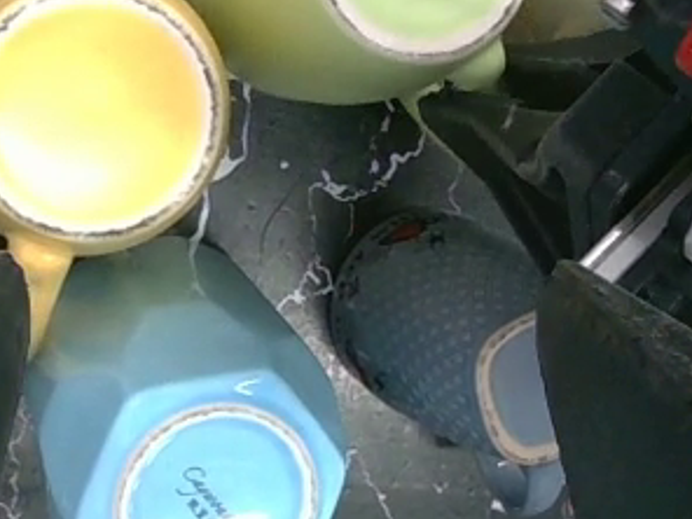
Q: Please tell me whether the spot at pixel (192, 295) or the spot at pixel (604, 92) is farther from the camera.
Options: the spot at pixel (604, 92) | the spot at pixel (192, 295)
A: the spot at pixel (192, 295)
Q: Determine whether the spot at pixel (199, 258) is located at a distance greater than 9 in from the camera.
Options: Yes | No
A: Yes
Q: Has the spot at pixel (3, 344) got more than 3 in of space between it and the camera?
Options: No | Yes
A: Yes
